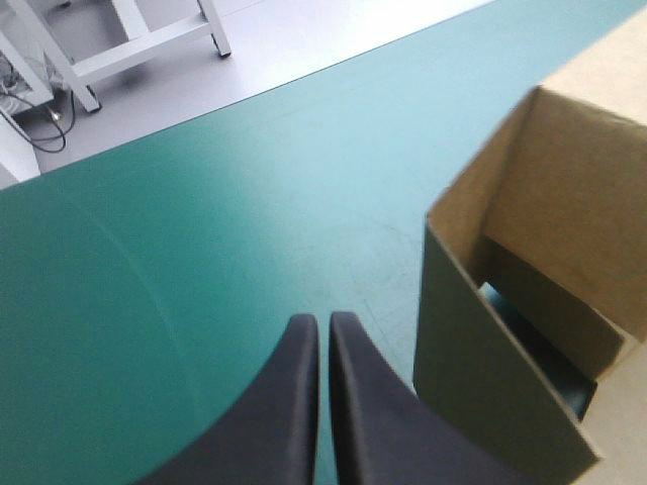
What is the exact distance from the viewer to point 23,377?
430 mm

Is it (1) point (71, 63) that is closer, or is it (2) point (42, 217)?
(2) point (42, 217)

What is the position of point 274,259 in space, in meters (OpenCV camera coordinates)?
(-0.042, 0.039, 0.463)

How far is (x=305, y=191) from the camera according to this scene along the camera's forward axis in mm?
505

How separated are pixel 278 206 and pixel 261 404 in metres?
0.425

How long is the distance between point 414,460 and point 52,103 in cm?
232.6

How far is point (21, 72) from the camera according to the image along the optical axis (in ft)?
6.194

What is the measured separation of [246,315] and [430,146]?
25.2cm

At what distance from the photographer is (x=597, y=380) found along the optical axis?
1.158 ft

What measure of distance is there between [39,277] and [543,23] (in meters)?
0.619

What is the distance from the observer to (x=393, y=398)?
3.14 inches

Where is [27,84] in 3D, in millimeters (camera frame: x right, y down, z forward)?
(-1113, -510, 1930)

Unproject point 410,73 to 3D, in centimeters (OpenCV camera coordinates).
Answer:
(10.7, -16.9, 58.5)

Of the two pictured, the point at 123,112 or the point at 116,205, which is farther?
the point at 123,112

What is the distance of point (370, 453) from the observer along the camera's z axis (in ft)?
0.212

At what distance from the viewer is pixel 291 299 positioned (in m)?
0.435

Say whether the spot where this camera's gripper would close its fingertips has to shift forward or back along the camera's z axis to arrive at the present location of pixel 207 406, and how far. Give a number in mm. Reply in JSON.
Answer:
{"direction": "forward", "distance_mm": 270}

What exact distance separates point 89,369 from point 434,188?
347 mm

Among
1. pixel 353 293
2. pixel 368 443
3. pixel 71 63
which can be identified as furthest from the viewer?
pixel 71 63

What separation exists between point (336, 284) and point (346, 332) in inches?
13.22

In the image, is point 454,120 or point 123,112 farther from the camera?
point 123,112

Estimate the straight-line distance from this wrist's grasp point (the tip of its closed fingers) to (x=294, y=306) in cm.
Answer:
31.5

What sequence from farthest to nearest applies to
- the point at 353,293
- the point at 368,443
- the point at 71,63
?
1. the point at 71,63
2. the point at 353,293
3. the point at 368,443

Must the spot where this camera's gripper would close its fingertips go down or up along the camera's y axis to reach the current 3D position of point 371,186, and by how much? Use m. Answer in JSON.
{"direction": "up", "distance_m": 0.063}

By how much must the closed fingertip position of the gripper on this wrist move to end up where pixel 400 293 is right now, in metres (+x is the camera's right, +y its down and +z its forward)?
(0.067, 0.033, 0.303)

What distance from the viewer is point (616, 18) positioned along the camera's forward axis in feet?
1.901

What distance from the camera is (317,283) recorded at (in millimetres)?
440
